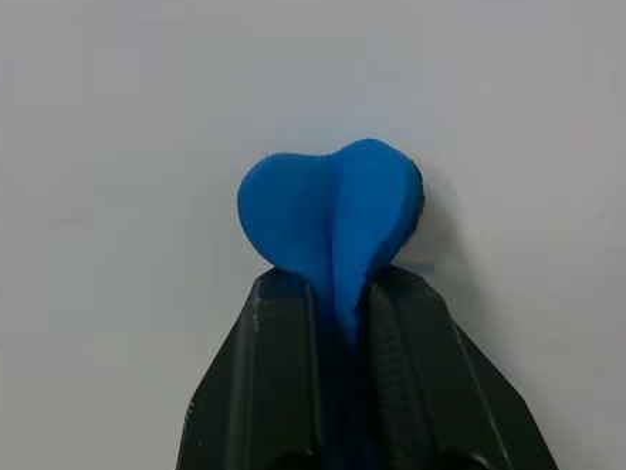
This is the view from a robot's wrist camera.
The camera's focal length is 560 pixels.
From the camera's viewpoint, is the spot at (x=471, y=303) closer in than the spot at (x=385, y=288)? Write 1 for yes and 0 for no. 0
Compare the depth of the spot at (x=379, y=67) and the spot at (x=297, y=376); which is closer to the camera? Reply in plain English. It looks like the spot at (x=297, y=376) is nearer.
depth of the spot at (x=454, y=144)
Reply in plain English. Maybe 9.8 centimeters.
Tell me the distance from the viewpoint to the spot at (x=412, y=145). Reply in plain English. Maybe 9.9 centimeters.
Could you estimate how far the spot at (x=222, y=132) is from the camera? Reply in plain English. Estimated at 10.0 centimeters.
